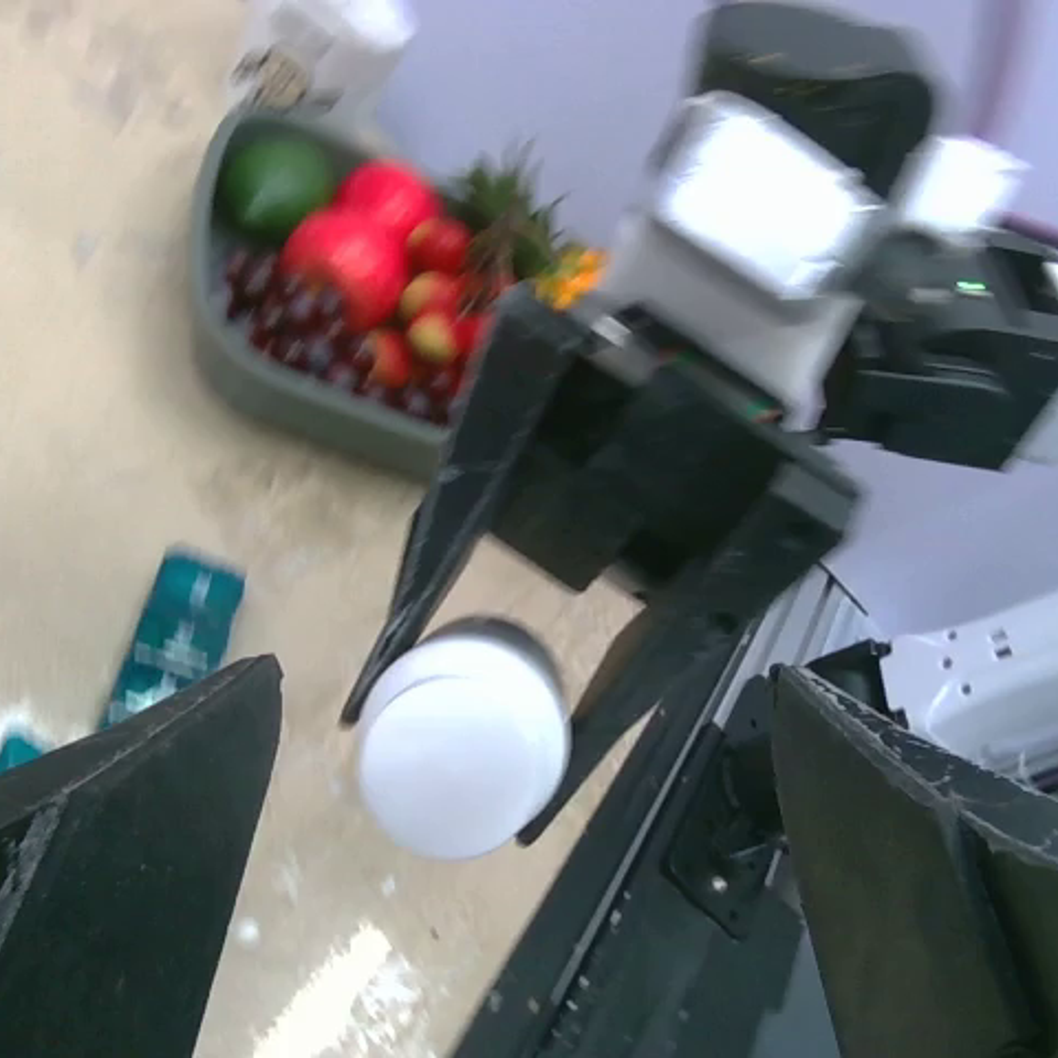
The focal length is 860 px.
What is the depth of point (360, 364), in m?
0.514
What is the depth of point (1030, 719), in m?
0.444
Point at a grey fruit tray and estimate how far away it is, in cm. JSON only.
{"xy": [349, 424], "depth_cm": 49.0}
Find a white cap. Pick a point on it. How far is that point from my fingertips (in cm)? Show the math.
Where the fingertips would meet: pixel (519, 678), depth ~ 14.8 cm
White cap: pixel (461, 732), depth ~ 18.0 cm
Forward = object depth - fingertip depth = 18.0 - 14.8 = 3.2 cm
Right of the fingertips ~ -1.4 cm
Down from the fingertips ~ 1.7 cm
Straight-line distance = sqrt(forward**2 + right**2 + down**2) = sqrt(3.2**2 + (-1.4)**2 + 1.7**2) = 3.9 cm
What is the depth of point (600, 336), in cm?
21.5
